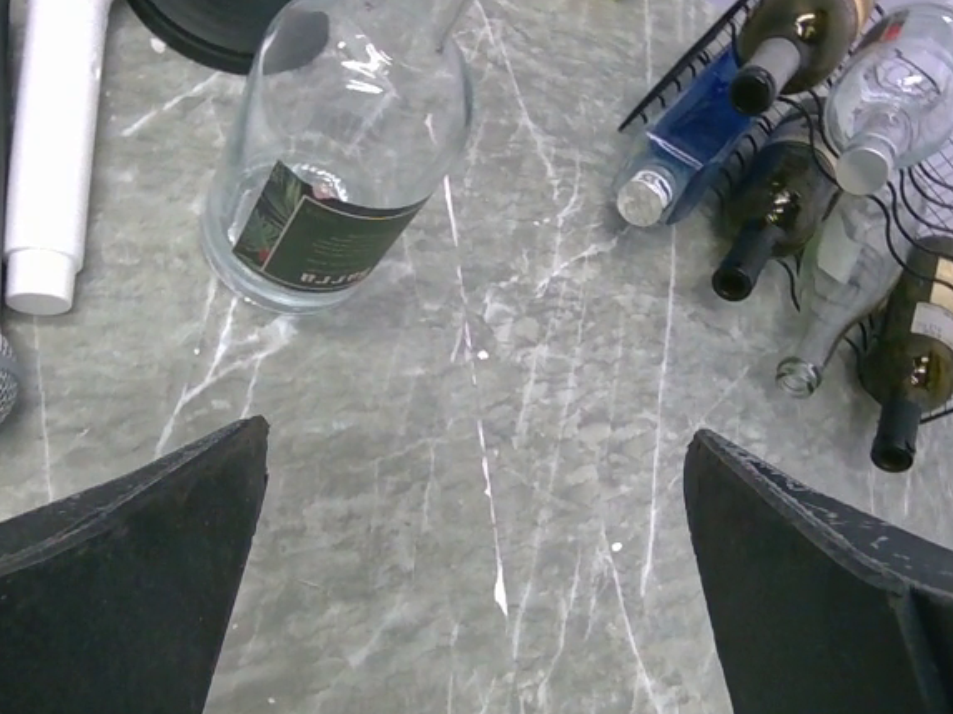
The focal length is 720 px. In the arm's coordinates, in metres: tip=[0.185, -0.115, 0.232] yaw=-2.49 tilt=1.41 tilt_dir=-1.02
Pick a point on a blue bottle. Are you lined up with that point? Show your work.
Blue bottle: pixel (664, 178)
Where the gripper would land, going straight down: (222, 594)
Gap right in the picture ≈ 0.223 m
Gap up in the picture ≈ 0.289 m
Picture right, in the arm's axes = (cos(yaw), sin(yaw)) = (cos(-2.49), sin(-2.49)) = (-0.795, -0.606)
Picture up, in the arm's axes = (-sin(yaw), cos(yaw)) = (0.606, -0.795)
Move = gap right * picture right + gap up * picture up = 0.223 * (-0.795, -0.606) + 0.289 * (0.606, -0.795) = (-0.002, -0.365) m
New position = tip + move = (0.185, -0.115) + (-0.002, -0.365) = (0.183, -0.480) m
Length of the move = sqrt((-0.002)^2 + (-0.365)^2) = 0.365 m
Lined up (within 0.02 m)? 0.365 >= 0.02, so no
